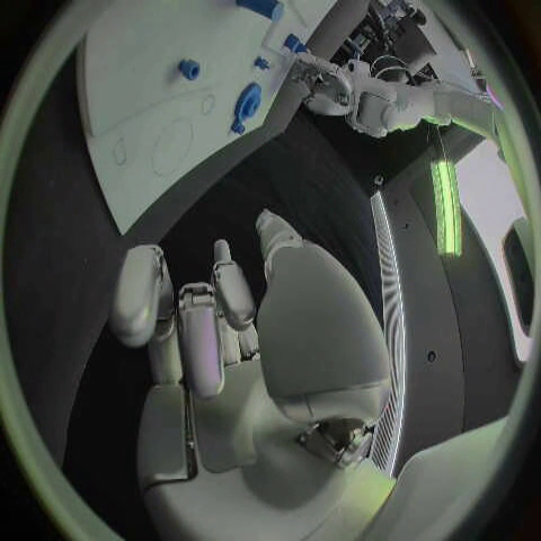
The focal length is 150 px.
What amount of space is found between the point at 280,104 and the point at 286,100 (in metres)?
0.053

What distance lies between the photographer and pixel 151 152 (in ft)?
0.374

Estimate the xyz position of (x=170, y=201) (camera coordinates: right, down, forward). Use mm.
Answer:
(-161, -93, 219)

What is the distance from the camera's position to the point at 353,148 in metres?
2.097

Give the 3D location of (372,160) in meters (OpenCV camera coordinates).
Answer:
(1.903, -1.572, 2.078)

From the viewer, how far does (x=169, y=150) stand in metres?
0.137

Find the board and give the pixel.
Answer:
(135, 102)

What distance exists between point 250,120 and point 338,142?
2719 millimetres

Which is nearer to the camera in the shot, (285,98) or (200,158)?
(200,158)

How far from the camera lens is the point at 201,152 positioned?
0.202 meters

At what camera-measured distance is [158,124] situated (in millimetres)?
99

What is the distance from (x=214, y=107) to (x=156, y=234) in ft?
0.637

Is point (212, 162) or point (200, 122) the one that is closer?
point (200, 122)

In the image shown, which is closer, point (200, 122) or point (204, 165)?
point (200, 122)

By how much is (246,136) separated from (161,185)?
0.852 feet

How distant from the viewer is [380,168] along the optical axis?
208.5cm

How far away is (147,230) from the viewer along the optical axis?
7.71 inches

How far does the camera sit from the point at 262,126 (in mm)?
372
